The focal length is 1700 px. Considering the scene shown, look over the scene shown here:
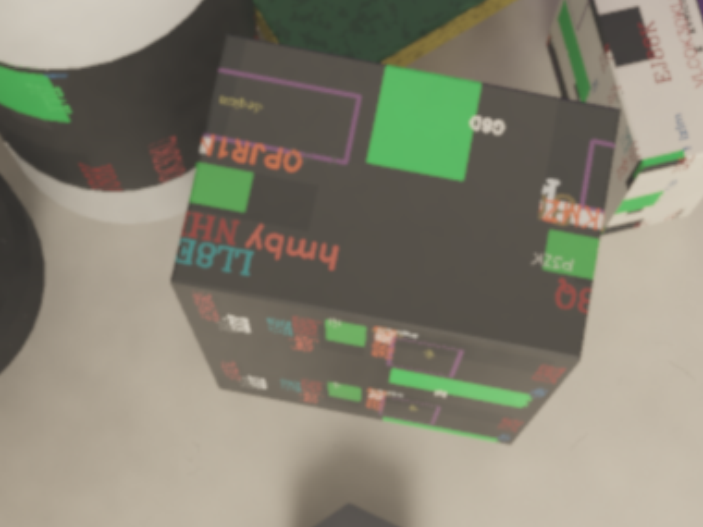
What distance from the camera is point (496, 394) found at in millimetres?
456

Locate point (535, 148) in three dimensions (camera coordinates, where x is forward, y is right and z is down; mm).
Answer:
(398, 43, -27)

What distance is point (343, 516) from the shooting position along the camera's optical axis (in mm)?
524

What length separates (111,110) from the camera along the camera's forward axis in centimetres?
44.8

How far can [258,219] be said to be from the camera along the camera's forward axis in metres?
0.394

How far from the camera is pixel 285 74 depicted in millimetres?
401

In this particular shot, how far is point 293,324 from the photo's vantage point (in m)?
0.413

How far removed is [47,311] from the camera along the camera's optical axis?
558 mm

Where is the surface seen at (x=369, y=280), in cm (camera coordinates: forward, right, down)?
(39.1, 0.4, 0.4)

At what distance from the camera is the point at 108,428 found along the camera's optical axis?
55.0cm

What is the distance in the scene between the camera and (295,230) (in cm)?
39.3
